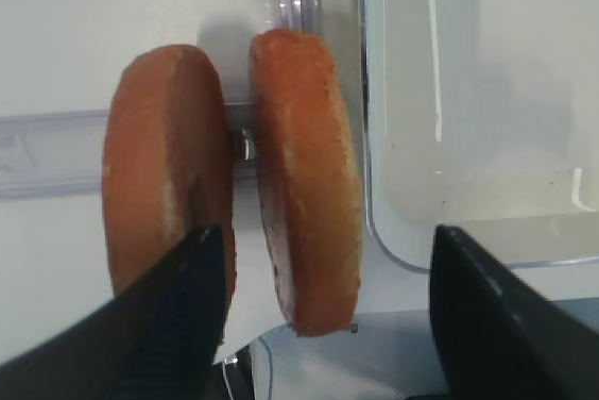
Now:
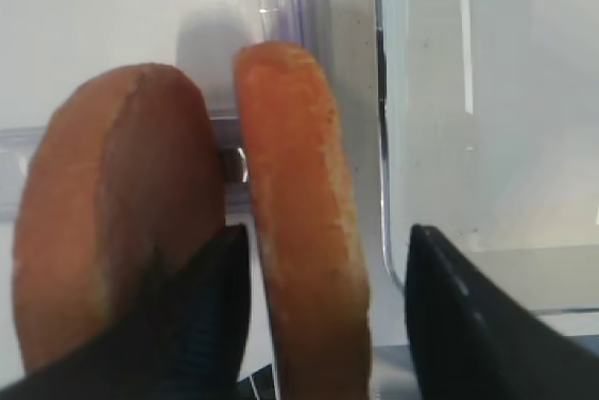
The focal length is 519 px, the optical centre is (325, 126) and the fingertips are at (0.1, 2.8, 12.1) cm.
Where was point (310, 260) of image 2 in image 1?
[319, 162]
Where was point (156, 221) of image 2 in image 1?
[196, 156]
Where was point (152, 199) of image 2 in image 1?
[193, 139]
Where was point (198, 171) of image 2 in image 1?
[217, 137]
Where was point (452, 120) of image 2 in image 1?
[424, 111]
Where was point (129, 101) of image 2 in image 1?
[179, 64]
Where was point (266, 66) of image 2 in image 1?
[282, 38]
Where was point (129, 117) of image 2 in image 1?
[179, 75]
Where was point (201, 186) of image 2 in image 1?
[219, 150]
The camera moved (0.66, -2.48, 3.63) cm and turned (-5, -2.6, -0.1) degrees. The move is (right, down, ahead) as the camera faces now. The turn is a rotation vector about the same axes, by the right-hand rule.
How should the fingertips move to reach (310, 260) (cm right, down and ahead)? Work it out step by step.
In image 1: (319, 162)
Lens distortion: small
Corrected for the turn = (319, 162) rotated by (5, 2.6, 0.1) degrees = (343, 117)
Disparity in y = 117 - 260 = -143 px
Pixels from centre = 117 - 126 = -9 px
Depth = (focal length * move down - pixels from centre * move ahead) / disparity = (519 * (-2.48) - (-9) * 3.63) / (-143) = (-1287.12 - (-32.67)) / (-143) = -1254.45 / (-143) = 8.8 cm
Right of the camera = (x - centre x) * depth / focal length = (310 - 325) * 8.8 / 519 = -0.3 cm
Down from the camera = (y - centre y) * depth / focal length = (260 - 126) * 8.8 / 519 = 2.3 cm
Offset = (right, down, depth) - fingertips = (-0.3, 2.3, 8.8) - (0.1, 2.8, 12.1) = (-0.4, -0.5, -3.3) cm
If I closed now, would that point be between the fingertips? maybe
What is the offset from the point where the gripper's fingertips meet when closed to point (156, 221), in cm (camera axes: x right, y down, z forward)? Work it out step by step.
In image 1: (196, 156)
Lens distortion: small
Corrected for the turn = (196, 156) rotated by (5, 2.6, 0.1) degrees = (221, 110)
Disparity in y = 110 - 221 = -111 px
Pixels from centre = 110 - 126 = -16 px
Depth = (focal length * move down - pixels from centre * move ahead) / disparity = (519 * (-2.48) - (-16) * 3.63) / (-111) = (-1287.12 - (-58.08)) / (-111) = -1229.04 / (-111) = 11.1 cm
Right of the camera = (x - centre x) * depth / focal length = (156 - 325) * 11.1 / 519 = -3.6 cm
Down from the camera = (y - centre y) * depth / focal length = (221 - 126) * 11.1 / 519 = 2.0 cm
Offset = (right, down, depth) - fingertips = (-3.6, 2.0, 11.1) - (0.1, 2.8, 12.1) = (-3.7, -0.8, -1.0) cm
If I closed now, would that point be between the fingertips? maybe
